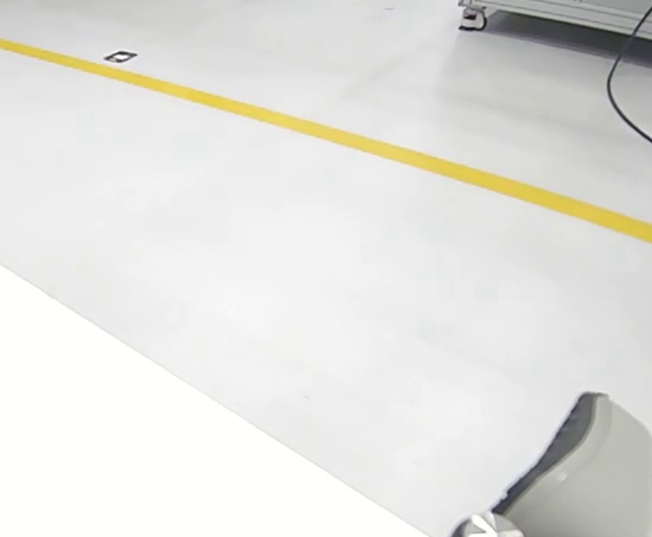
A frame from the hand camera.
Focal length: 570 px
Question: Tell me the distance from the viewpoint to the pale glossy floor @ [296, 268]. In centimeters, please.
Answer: ~147.5 cm

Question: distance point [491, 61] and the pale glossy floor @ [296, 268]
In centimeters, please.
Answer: ~160.3 cm

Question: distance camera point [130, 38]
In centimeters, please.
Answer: ~255.5 cm

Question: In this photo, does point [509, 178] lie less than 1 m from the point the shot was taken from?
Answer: Nope

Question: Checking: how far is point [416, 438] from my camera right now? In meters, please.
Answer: ~1.106 m

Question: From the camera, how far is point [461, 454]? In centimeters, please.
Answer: ~108.4 cm

